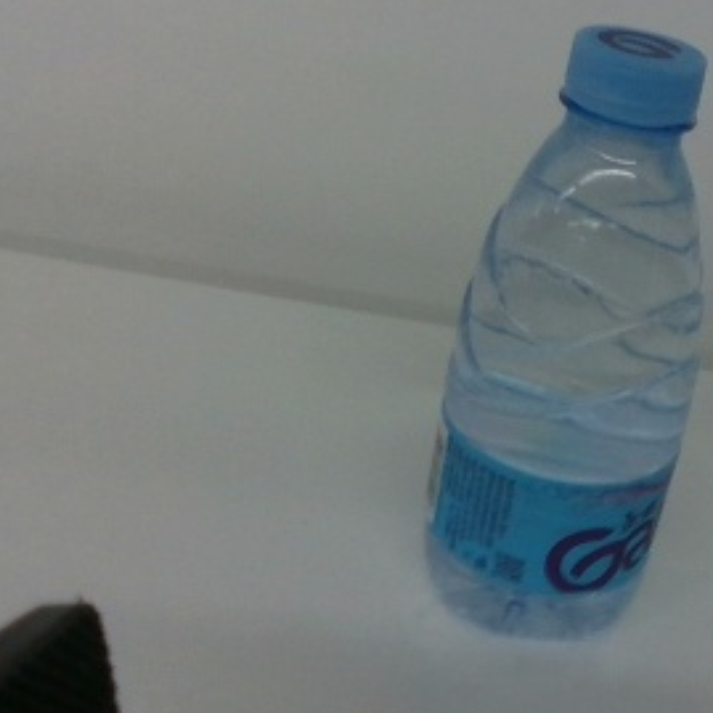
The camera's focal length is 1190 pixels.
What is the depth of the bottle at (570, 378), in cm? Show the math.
Actual span ≈ 16.0 cm
Endpoints: (516, 635), (643, 34)
Apparent span = √((643 - 516)² + (635 - 34)²) = 614 px
Depth = focal length × actual span / apparent span = 1190 × 16.0 / 614 = 31.0 cm
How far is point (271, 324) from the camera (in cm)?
49.1
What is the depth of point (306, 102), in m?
0.506
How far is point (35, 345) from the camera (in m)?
0.440
